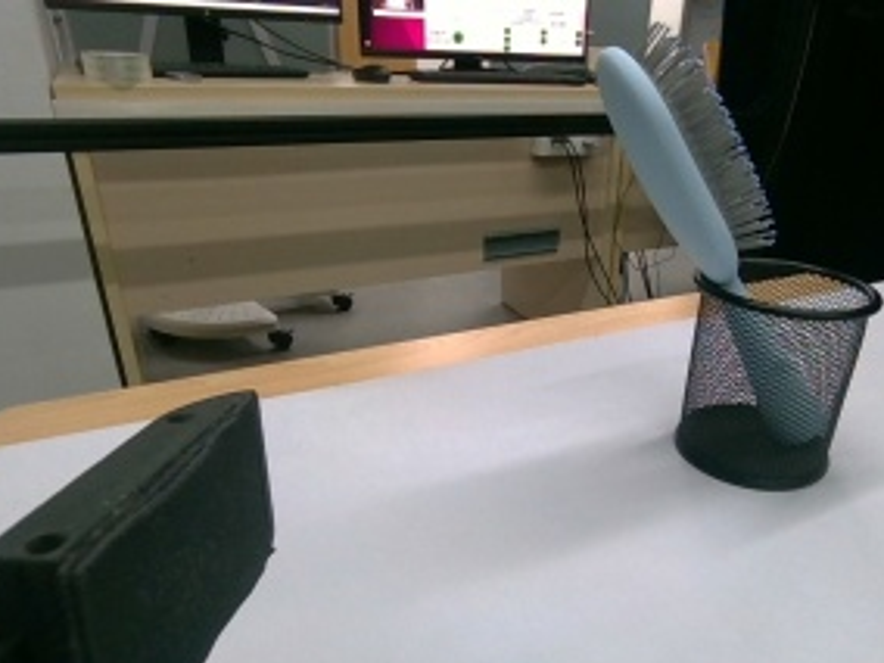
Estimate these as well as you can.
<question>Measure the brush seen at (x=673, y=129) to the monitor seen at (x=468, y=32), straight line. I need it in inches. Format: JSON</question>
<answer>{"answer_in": 65.4}</answer>
